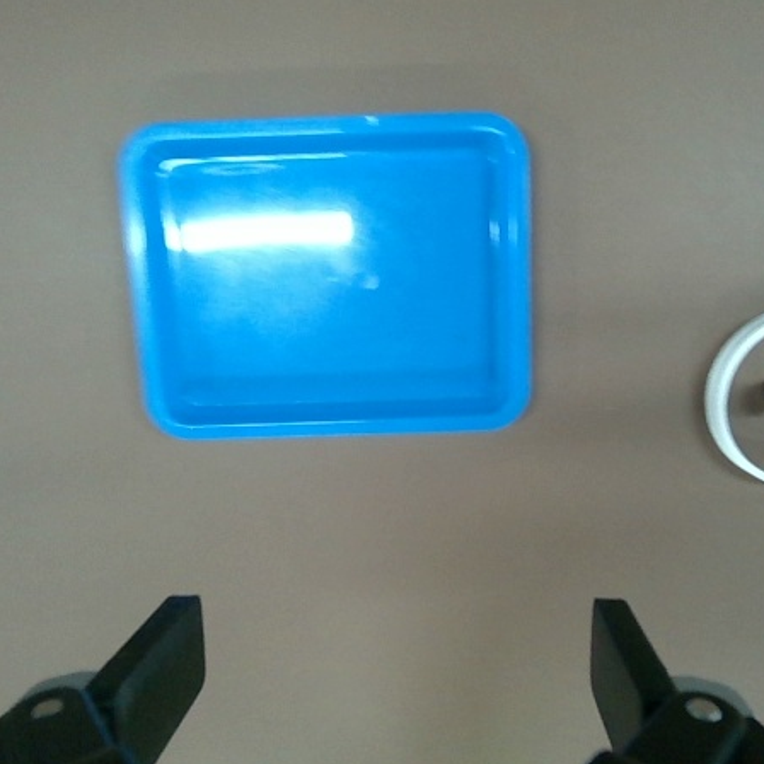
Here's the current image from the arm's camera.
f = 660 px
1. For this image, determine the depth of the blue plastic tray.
The photo places the blue plastic tray at a depth of 578 millimetres.
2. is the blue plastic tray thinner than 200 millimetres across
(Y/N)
N
